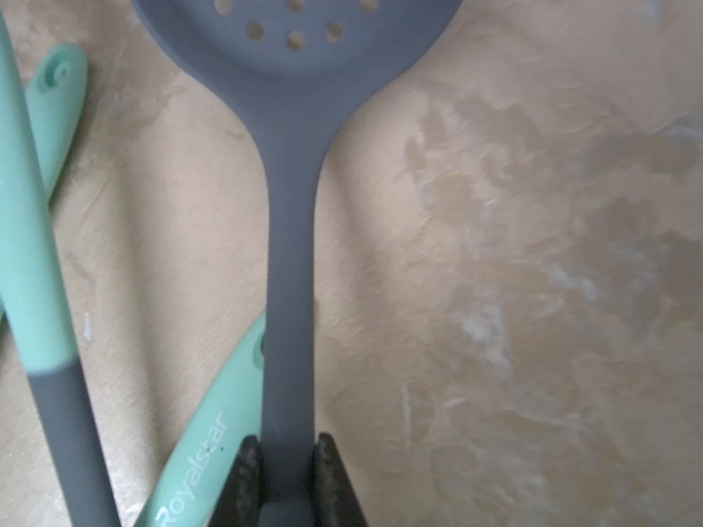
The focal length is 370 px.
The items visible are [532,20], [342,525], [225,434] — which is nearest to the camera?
[342,525]

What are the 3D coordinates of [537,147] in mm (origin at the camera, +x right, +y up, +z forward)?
(66, 40, 151)

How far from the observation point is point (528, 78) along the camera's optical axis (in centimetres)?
15.3

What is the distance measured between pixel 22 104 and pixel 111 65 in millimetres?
55

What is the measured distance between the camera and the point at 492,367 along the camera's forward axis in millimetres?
140

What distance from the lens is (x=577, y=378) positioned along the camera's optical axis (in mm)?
144

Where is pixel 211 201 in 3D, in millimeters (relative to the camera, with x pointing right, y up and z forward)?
(-52, 21, 130)

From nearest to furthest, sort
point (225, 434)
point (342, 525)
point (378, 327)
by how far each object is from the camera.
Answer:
1. point (342, 525)
2. point (225, 434)
3. point (378, 327)

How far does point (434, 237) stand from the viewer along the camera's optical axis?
0.14 metres

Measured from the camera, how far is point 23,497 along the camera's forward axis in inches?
4.37

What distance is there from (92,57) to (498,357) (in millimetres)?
184

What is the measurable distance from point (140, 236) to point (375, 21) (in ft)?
0.34

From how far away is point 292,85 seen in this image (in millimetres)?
109

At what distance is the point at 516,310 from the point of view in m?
0.14

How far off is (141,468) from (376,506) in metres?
0.08

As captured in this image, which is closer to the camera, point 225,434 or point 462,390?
point 225,434

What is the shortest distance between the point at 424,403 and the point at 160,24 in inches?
5.50

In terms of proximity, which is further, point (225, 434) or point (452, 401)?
point (452, 401)

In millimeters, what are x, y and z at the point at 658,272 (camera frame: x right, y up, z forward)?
(105, -3, 152)

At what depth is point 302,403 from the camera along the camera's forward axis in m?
0.08

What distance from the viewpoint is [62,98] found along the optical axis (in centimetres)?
11.5

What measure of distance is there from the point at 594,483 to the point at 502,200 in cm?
9.3
